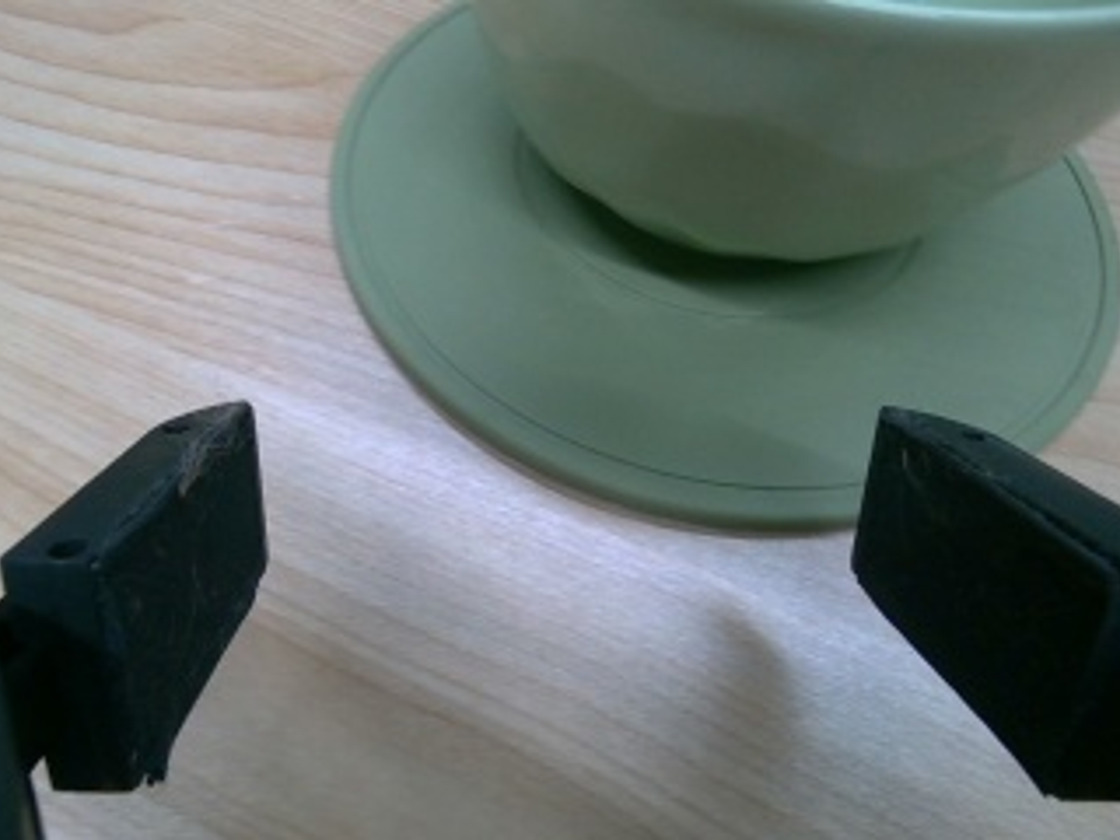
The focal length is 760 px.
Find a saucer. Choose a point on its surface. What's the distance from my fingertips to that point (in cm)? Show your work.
Where the fingertips would meet: pixel (555, 478), depth ≈ 11.2 cm
Saucer: pixel (680, 376), depth ≈ 13.1 cm
Ahead = object depth − fingertip depth = 13.1 − 11.2 = 1.9 cm
Right of the fingertips ≈ 2.3 cm
Down from the fingertips ≈ -1.6 cm
Total distance = √(ahead² + right² + down²) = √(1.9² + 2.3² + (-1.6)²) = 3.4 cm
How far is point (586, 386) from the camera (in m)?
0.129
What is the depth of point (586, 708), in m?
0.108
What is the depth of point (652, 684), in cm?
11.0
